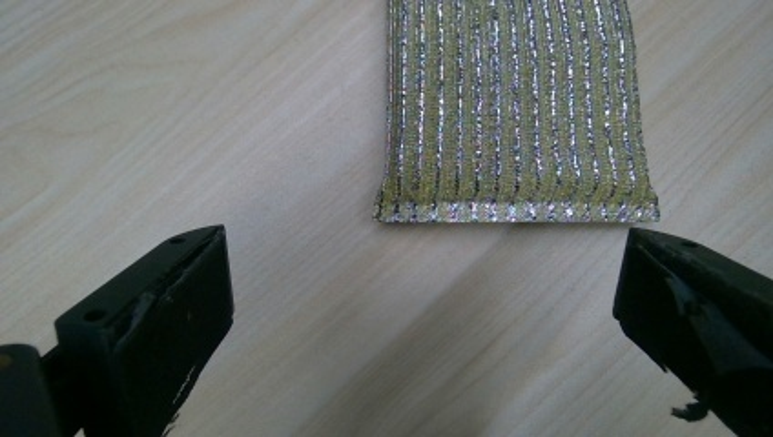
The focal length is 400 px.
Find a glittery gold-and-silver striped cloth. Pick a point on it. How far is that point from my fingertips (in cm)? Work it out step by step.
Where the fingertips would meet: at (420, 244), depth ~ 11.4 cm
Glittery gold-and-silver striped cloth: at (516, 150), depth ~ 14.1 cm
Forward = object depth - fingertip depth = 14.1 - 11.4 = 2.7 cm
Right of the fingertips ~ 3.7 cm
Down from the fingertips ~ -3.2 cm
Total distance = sqrt(forward**2 + right**2 + down**2) = sqrt(2.7**2 + 3.7**2 + (-3.2)**2) = 5.6 cm
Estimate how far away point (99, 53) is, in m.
0.156
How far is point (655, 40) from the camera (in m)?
0.158
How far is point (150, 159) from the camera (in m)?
0.148
